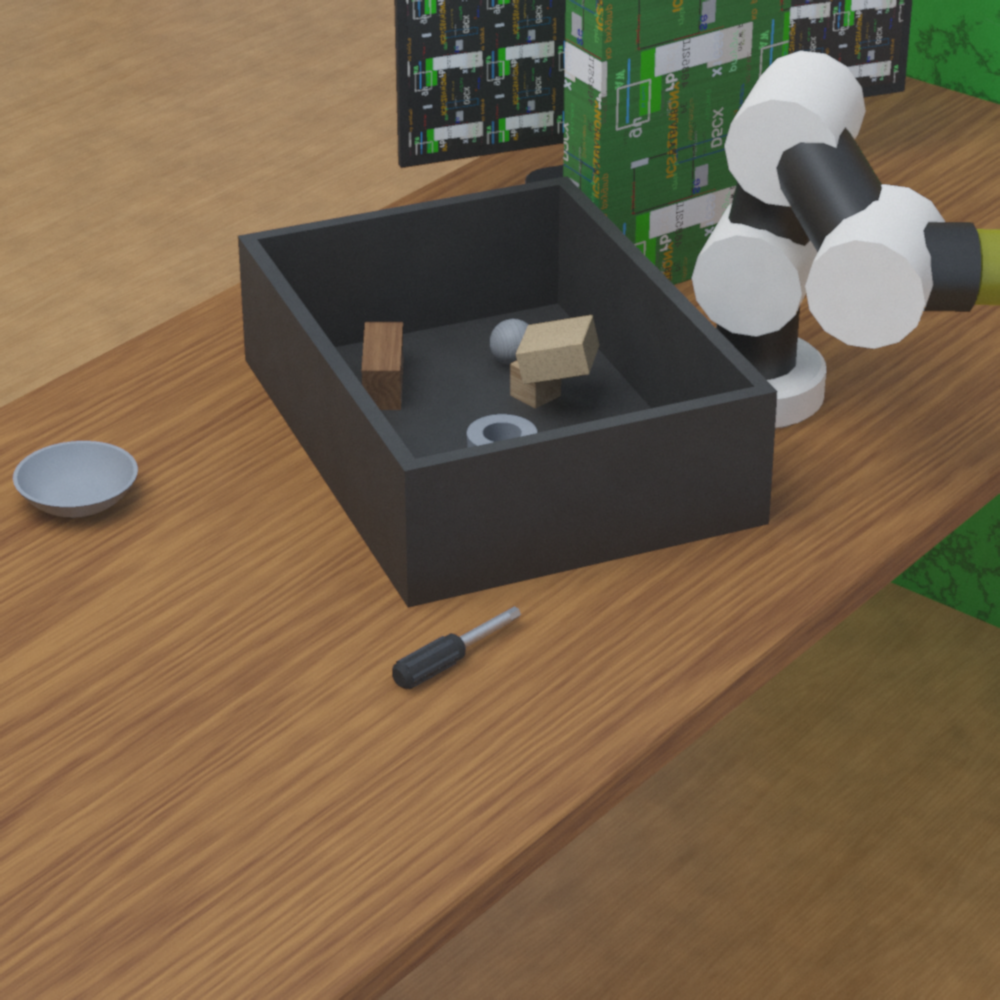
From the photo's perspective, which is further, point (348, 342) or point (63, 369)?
point (63, 369)

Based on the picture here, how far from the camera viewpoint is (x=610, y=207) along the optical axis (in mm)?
2307

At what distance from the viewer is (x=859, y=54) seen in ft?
8.293

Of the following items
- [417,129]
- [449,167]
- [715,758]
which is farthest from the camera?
[449,167]

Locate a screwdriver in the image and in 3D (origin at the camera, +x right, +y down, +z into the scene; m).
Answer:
[444, 652], at (-0.040, 0.109, 1.890)

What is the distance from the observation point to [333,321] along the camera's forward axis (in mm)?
2279

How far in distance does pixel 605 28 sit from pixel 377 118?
201.2 centimetres

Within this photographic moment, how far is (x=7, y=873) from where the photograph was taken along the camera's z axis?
171.7cm

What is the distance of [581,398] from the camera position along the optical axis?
2219 mm

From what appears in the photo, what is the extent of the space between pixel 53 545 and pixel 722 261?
573 millimetres

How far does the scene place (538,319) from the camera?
233.5cm

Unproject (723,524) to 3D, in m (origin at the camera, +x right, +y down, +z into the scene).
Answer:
(0.172, 0.019, 2.045)

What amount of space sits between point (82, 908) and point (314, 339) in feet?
1.813

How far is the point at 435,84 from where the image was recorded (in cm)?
239.1

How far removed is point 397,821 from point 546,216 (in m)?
0.723

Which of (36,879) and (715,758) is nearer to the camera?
(36,879)

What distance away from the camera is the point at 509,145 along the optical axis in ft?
8.039

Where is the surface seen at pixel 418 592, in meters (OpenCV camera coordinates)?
(-0.060, 0.069, 1.964)

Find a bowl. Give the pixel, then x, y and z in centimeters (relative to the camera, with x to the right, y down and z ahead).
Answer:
[75,477], at (-33.8, -1.8, 211.1)
